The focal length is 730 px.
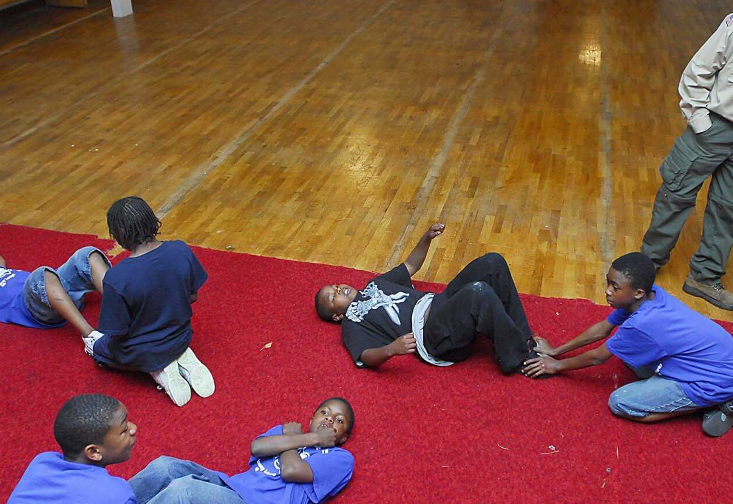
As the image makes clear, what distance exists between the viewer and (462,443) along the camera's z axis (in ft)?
9.00

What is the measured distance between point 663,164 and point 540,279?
83cm

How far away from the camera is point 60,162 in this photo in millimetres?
5089

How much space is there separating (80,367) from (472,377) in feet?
5.51

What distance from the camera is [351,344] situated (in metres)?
3.14

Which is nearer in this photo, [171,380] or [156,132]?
[171,380]

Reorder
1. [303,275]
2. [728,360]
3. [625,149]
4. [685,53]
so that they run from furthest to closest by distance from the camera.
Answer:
[685,53]
[625,149]
[303,275]
[728,360]

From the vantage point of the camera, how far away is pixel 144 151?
5.22 m

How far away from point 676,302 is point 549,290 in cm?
96

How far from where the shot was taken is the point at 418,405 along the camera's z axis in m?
2.92

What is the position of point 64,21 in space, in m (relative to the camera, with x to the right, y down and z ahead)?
(-3.33, -2.54, 8.17)

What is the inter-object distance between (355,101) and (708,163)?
3276mm

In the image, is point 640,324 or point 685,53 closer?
point 640,324

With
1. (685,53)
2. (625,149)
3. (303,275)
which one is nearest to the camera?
(303,275)

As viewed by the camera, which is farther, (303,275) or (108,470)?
(303,275)

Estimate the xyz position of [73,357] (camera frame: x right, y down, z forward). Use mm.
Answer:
(-1281, 462, 3227)

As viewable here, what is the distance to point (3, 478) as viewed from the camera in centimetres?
263

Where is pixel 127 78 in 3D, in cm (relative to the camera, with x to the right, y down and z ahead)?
(-213, -155, 657)

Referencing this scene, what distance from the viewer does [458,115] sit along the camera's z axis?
230 inches

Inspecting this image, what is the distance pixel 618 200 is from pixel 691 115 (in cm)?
117

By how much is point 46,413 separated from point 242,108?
139 inches

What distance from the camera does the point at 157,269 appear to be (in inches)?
111

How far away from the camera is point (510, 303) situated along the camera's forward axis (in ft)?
10.2
